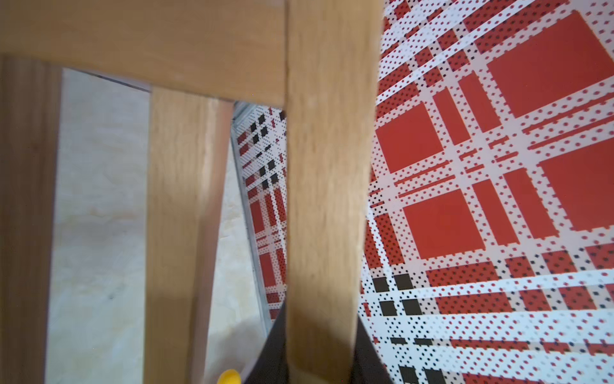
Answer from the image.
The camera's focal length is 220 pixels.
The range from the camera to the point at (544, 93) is 213 mm.
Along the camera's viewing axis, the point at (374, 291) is 318 mm out.
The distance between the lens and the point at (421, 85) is 285 mm.
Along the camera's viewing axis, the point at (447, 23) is 268 mm out.
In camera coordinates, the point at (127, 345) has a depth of 264 mm.
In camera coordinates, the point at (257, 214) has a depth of 502 mm.
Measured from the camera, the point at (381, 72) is 321 mm away.
